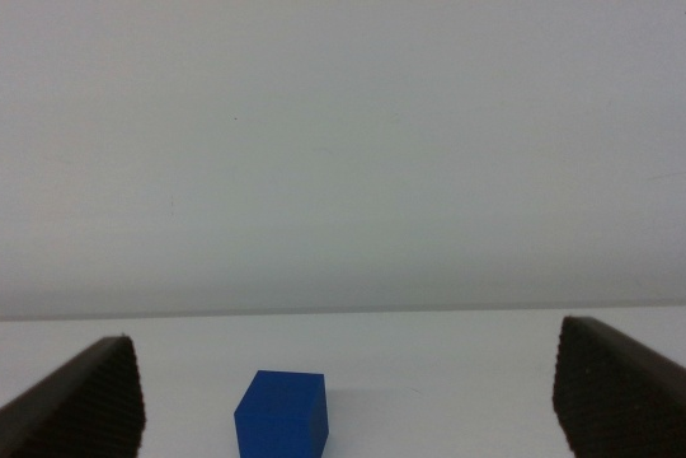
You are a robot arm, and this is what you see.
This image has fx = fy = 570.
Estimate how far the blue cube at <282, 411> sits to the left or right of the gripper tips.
36 millimeters left or so.
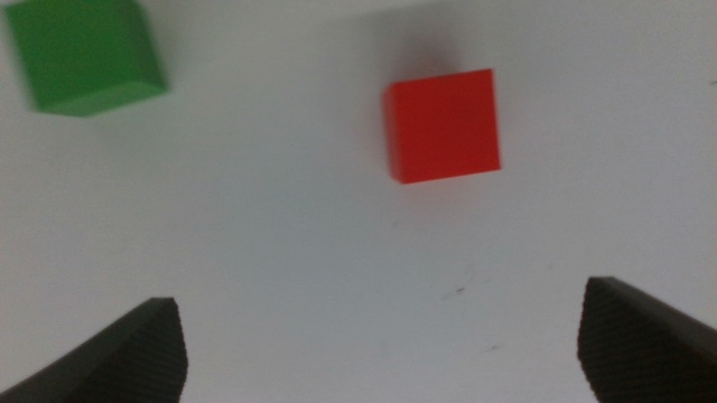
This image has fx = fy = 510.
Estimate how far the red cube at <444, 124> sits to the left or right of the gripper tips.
37 millimeters right or so.
